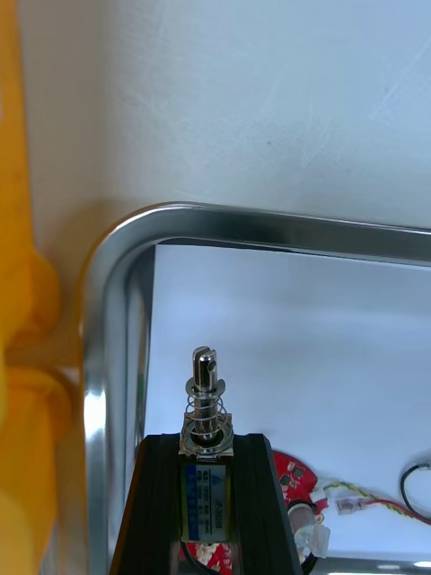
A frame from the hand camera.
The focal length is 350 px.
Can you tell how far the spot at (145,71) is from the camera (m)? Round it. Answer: 0.13 m
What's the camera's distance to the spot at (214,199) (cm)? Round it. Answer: 15 cm
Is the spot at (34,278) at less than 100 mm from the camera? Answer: No
